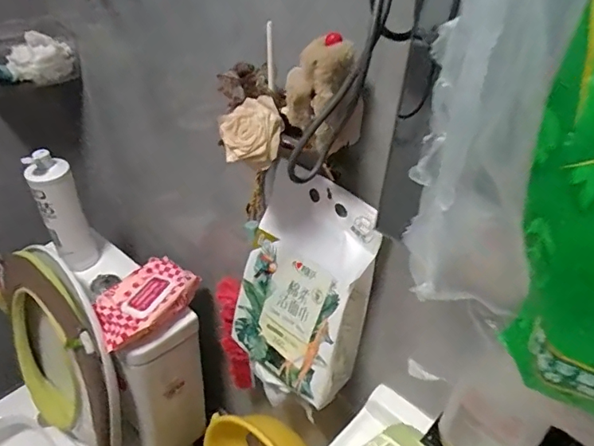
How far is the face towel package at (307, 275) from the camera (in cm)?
68.4
